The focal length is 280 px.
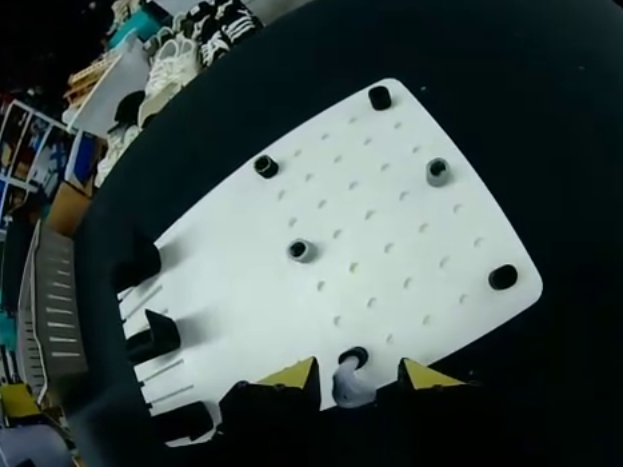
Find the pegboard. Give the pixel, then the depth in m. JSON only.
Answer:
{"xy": [394, 287], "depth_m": 0.129}

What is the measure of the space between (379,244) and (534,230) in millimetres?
84

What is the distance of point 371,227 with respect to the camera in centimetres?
14.0

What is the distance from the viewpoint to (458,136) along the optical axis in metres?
0.140

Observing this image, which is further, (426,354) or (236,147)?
(236,147)

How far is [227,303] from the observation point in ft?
0.545

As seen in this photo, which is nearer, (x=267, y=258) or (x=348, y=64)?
(x=267, y=258)

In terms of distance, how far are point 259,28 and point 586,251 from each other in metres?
0.805

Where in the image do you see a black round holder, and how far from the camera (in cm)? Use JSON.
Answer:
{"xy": [354, 358], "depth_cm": 11.9}

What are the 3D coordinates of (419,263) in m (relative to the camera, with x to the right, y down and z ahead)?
(0.051, 0.014, 0.127)

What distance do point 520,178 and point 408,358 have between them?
0.375 feet

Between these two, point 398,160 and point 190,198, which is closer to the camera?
point 398,160

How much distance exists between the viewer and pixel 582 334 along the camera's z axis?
8.7 cm

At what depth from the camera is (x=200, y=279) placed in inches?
7.08

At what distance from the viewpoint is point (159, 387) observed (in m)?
0.181

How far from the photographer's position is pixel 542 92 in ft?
0.403

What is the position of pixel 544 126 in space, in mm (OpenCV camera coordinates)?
(138, -71, 119)

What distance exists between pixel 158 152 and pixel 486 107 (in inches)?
11.74

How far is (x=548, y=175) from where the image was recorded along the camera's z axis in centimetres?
11.3

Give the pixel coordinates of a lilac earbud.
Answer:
(350, 384)
